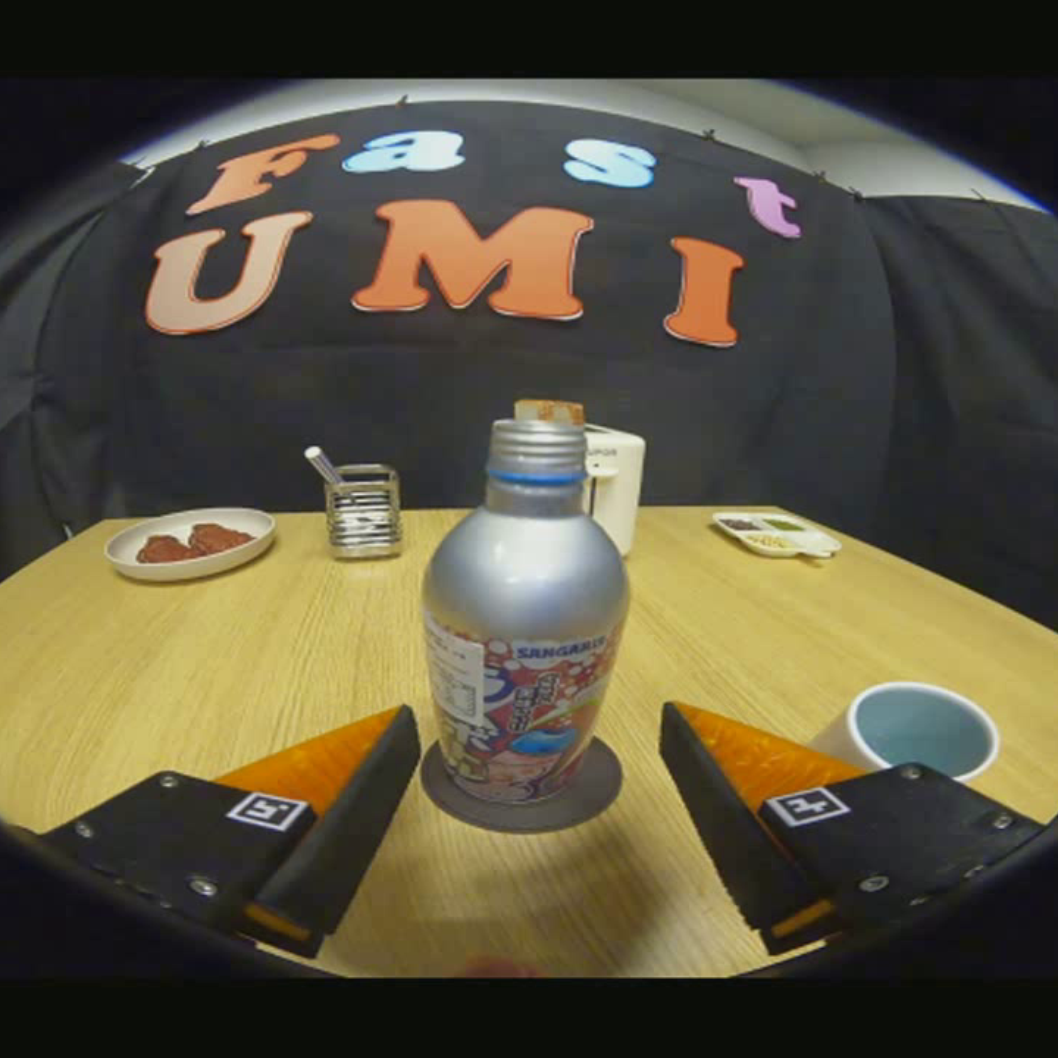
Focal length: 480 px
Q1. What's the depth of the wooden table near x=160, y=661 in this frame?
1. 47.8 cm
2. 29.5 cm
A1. 2

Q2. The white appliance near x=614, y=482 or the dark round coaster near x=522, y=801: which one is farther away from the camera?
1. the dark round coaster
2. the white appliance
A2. 2

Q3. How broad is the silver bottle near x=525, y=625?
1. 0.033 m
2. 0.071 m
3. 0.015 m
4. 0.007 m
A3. 2

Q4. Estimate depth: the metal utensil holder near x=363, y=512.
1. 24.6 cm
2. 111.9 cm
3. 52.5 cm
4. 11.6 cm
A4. 3

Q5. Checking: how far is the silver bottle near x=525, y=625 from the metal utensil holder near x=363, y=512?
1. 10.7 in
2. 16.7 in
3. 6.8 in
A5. 2

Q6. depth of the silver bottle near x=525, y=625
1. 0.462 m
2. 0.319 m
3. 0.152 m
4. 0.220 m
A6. 3

